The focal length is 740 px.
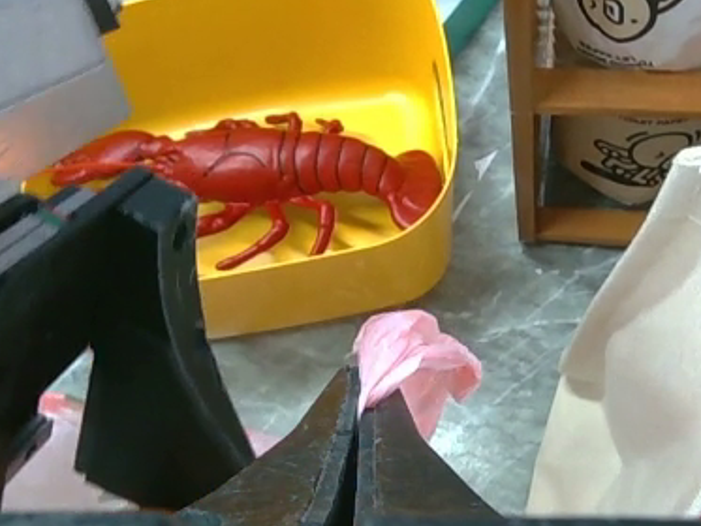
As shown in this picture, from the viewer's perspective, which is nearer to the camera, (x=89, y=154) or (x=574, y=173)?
(x=574, y=173)

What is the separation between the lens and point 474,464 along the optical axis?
1.422 feet

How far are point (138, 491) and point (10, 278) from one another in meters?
0.098

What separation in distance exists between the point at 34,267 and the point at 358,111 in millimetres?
421

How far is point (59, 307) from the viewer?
0.551ft

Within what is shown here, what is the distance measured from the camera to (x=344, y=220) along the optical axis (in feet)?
1.690

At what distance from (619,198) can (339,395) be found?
14.67 inches

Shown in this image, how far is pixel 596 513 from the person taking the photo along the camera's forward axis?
359 millimetres

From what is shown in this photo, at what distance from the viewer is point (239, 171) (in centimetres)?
47.6

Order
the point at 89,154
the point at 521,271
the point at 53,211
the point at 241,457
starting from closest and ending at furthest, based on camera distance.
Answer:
1. the point at 53,211
2. the point at 241,457
3. the point at 521,271
4. the point at 89,154

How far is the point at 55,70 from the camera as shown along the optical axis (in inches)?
4.34

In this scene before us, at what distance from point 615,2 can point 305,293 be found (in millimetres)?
224

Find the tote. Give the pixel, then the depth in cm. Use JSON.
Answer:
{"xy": [677, 320], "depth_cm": 25.2}

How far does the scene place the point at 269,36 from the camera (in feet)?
1.685

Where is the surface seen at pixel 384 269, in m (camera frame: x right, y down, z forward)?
(0.019, 0.004, 0.412)

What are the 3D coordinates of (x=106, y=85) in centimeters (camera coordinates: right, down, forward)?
(-3.9, -2.8, 12.1)

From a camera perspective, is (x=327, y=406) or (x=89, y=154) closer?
(x=327, y=406)

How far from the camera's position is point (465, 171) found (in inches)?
20.38
